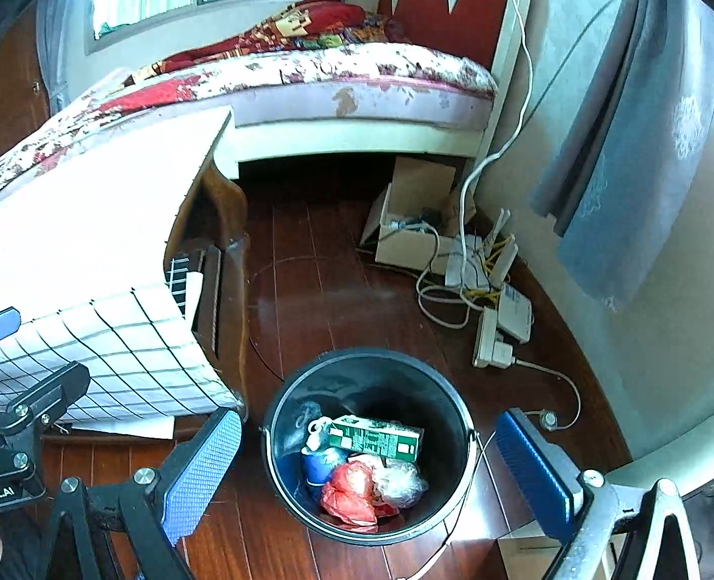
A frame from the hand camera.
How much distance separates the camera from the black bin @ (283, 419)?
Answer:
13.5 inches
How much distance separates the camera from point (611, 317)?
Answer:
20.4 inches
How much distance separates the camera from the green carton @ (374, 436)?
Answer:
15.4 inches
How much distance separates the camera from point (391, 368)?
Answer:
15.6 inches
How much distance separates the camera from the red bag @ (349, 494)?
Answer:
13.9 inches
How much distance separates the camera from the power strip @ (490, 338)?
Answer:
25.2 inches
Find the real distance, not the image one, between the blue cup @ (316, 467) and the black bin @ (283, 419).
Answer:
5.0 inches
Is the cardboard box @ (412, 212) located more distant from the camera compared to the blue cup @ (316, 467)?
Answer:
yes
